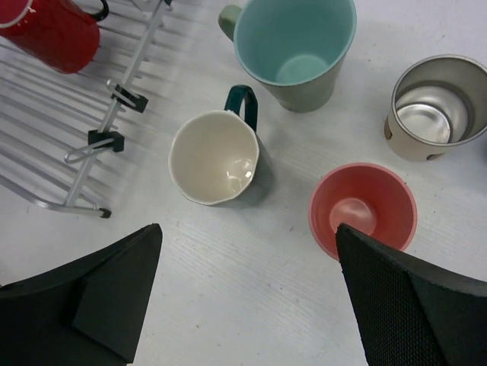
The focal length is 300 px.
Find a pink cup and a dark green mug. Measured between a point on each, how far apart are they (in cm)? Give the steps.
Pink cup: at (364, 210), depth ≈ 31.8 cm
Dark green mug: at (217, 156), depth ≈ 32.1 cm
Offset across the image ≈ 16.7 cm
Depth offset = 32.1 - 31.8 = 0.3 cm
Total distance = √(offset across the image² + depth offset²) = √(16.7² + 0.3²) = 16.7 cm
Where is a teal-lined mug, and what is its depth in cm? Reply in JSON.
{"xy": [297, 46], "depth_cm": 33.6}
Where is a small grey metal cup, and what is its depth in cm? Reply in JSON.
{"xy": [437, 103], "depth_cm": 30.3}
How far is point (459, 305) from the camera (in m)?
0.061
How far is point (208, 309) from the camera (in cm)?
35.2
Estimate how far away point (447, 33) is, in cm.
32.5
